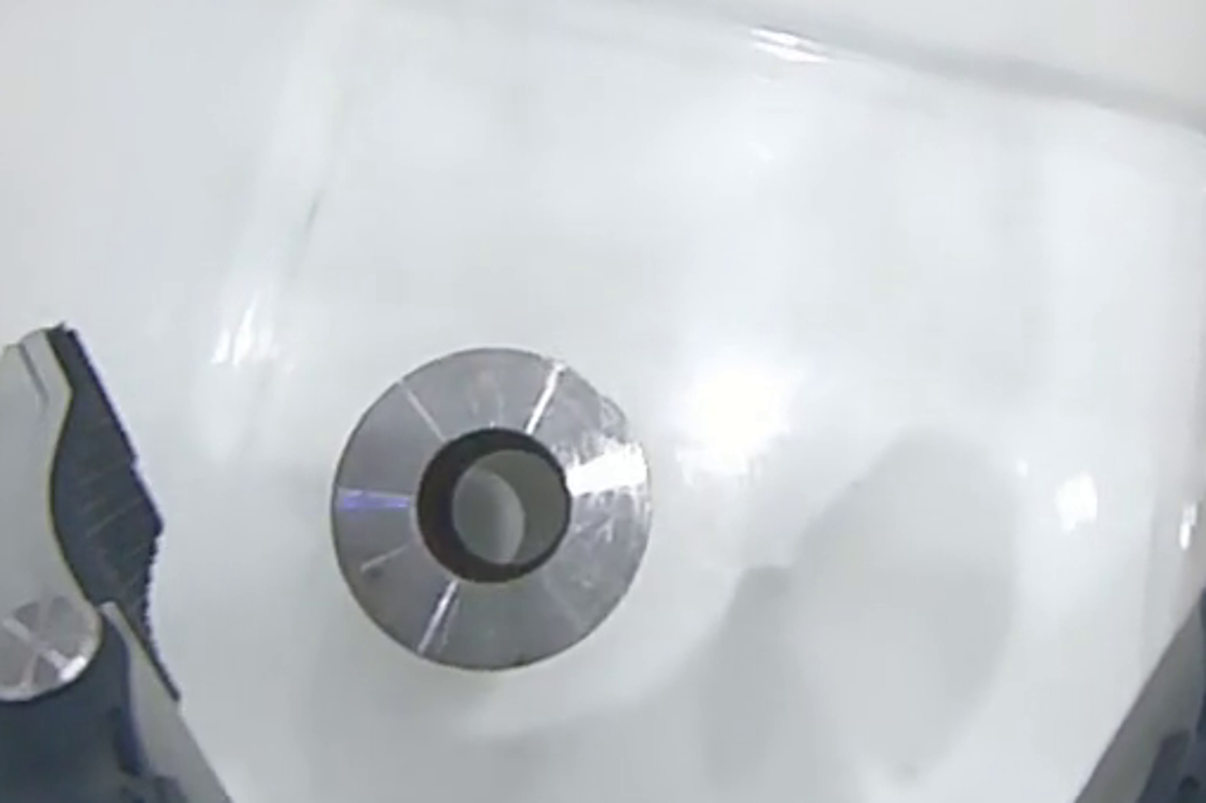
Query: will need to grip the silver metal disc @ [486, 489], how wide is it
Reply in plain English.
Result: My estimate is 0.038 metres.
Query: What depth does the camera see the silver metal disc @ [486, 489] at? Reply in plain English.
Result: That's 0.139 metres.
